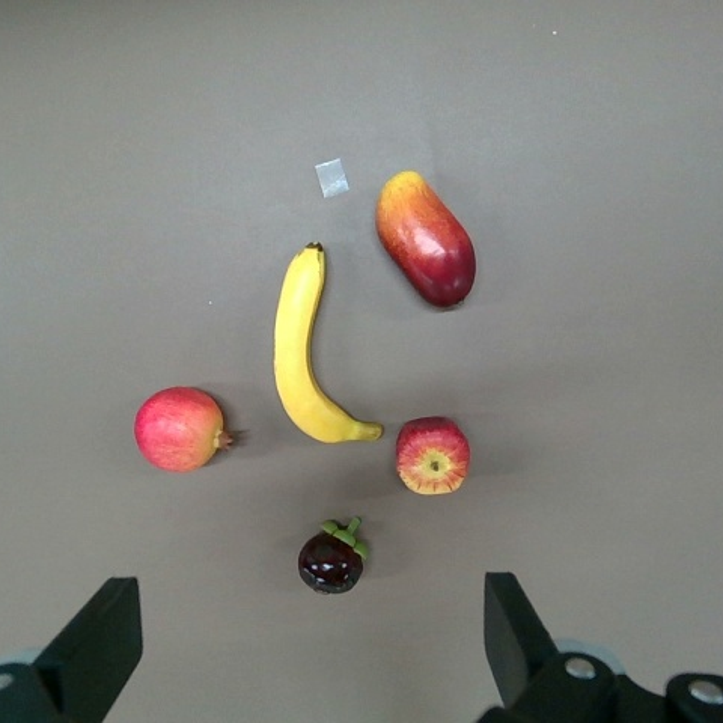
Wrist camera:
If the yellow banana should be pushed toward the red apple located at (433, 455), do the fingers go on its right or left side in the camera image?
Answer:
left
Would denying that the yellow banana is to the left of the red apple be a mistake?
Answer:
yes
